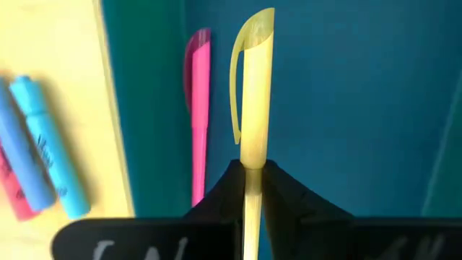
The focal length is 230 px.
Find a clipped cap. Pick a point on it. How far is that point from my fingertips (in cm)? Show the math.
Where the fingertips would meet: at (254, 172), depth ≈ 11.0 cm
Clipped cap: at (24, 87), depth ≈ 17.2 cm
Forward = object depth - fingertip depth = 17.2 - 11.0 = 6.2 cm
Right of the fingertips ≈ -16.5 cm
Down from the fingertips ≈ -5.2 cm
Distance = √(forward² + right² + down²) = √(6.2² + (-16.5)² + (-5.2)²) = 18.4 cm
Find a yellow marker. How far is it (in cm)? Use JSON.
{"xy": [254, 40], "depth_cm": 8.4}
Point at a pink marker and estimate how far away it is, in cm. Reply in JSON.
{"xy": [196, 71], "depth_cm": 15.0}
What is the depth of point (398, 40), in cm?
13.3
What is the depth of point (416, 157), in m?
0.15
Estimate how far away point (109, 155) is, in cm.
19.2
